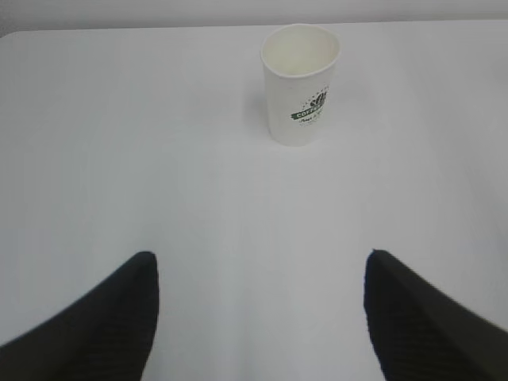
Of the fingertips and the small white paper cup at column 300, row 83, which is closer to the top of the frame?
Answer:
the small white paper cup at column 300, row 83
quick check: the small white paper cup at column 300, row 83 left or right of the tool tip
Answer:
right
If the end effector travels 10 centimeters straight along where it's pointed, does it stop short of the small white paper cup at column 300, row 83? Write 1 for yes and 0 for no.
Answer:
1
